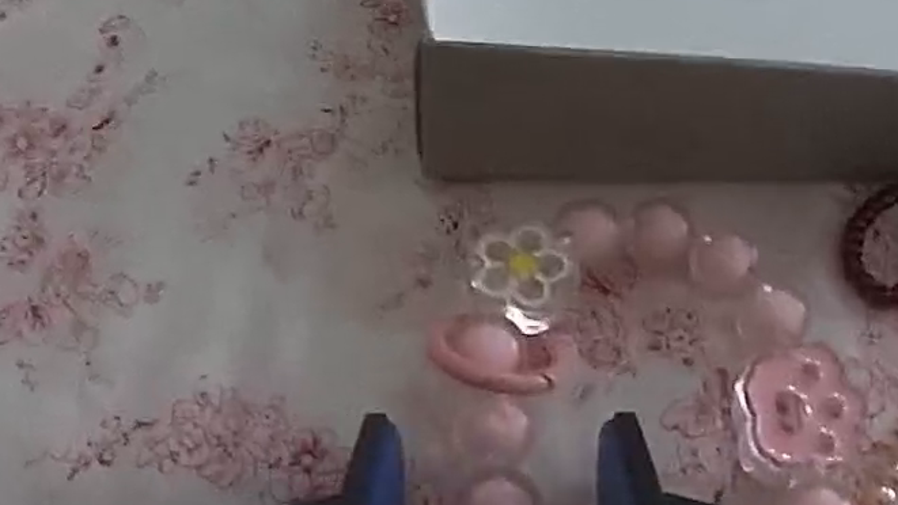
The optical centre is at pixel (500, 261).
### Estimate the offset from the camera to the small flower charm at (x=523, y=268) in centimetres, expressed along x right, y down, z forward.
0.4, 0.5, 14.8

